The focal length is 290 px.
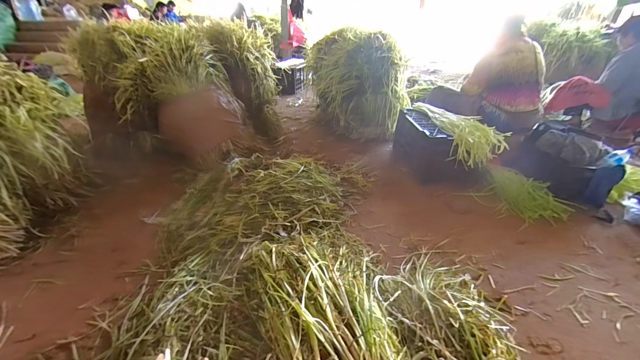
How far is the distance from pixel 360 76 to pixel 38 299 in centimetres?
166.3

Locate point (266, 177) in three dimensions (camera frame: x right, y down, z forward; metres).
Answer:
(-0.221, -0.009, 1.220)

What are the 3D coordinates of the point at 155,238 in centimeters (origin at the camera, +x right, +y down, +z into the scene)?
(-66.5, 23.8, 118.9)

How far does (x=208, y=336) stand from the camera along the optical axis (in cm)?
72.2

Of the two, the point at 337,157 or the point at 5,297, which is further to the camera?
the point at 337,157

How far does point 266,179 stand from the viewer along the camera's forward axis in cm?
121.7

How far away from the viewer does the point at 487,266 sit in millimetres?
1047

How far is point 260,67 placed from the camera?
5.495 ft

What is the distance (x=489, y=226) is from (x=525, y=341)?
479 mm

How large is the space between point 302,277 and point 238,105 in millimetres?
1093

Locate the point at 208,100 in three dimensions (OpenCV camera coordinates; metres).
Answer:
(-0.556, -0.397, 1.462)

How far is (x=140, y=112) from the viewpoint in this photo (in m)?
1.53

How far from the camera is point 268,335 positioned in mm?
703

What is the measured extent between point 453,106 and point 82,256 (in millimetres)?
1922

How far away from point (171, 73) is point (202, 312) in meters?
1.16

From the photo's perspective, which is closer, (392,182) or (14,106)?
(14,106)

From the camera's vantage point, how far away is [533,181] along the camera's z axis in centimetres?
138.1

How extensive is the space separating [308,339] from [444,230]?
76.4 cm

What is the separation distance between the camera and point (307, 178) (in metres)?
1.28

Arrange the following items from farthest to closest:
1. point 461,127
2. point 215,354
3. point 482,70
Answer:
point 482,70 → point 461,127 → point 215,354

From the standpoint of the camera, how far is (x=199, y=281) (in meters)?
0.90

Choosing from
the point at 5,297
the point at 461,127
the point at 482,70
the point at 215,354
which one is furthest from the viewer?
the point at 482,70

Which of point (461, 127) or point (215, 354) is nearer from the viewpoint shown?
point (215, 354)
